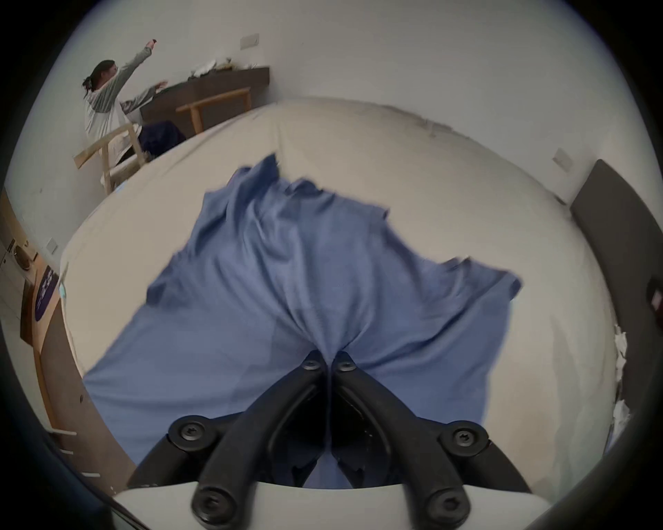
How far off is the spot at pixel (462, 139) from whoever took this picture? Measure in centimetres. 69.2
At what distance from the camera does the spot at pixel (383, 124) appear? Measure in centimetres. 59.8
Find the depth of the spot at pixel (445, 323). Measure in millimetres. 172
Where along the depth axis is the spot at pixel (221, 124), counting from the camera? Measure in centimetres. 56.0
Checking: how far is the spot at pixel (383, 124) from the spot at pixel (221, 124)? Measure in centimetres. 62.7
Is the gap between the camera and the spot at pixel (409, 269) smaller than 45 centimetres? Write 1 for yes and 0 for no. 1
